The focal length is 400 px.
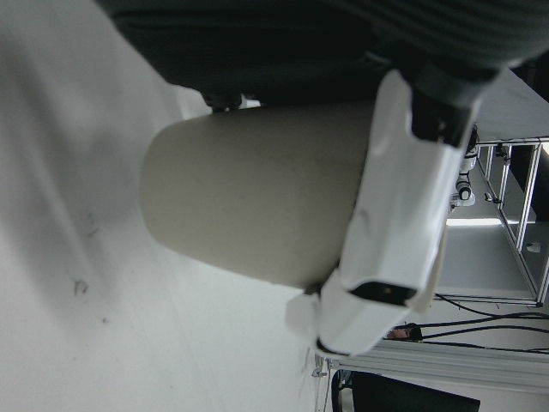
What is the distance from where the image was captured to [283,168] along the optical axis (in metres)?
0.113

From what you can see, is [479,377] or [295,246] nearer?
[295,246]

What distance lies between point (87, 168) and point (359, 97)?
0.121 metres

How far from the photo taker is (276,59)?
3.22 inches

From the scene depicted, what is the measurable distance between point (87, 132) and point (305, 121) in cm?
10.4

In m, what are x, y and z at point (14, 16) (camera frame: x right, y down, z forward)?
(-0.089, -0.064, 0.135)

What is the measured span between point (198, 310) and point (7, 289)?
0.477ft

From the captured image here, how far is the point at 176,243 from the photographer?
0.467ft

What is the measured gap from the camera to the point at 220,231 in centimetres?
12.5

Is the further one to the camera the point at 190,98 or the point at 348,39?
the point at 190,98

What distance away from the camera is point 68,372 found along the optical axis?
0.522 feet

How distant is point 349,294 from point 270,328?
35.8cm

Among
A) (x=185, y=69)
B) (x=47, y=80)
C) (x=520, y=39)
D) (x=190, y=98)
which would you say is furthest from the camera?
(x=190, y=98)

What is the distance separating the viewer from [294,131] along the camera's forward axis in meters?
0.114

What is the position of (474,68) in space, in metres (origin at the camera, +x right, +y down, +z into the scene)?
(0.032, -0.022, 0.063)

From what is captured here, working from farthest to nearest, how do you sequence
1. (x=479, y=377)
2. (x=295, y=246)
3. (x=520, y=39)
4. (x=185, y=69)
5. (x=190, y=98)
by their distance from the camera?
(x=479, y=377)
(x=190, y=98)
(x=295, y=246)
(x=185, y=69)
(x=520, y=39)

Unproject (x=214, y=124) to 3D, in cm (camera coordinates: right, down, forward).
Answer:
(-2.1, -2.7, 13.4)

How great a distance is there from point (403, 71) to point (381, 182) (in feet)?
0.069

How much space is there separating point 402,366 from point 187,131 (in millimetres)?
714

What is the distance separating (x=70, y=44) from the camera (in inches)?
6.25

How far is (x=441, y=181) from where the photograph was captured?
7.5cm

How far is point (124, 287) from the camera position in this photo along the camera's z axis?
192 mm

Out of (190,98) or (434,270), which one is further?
(190,98)
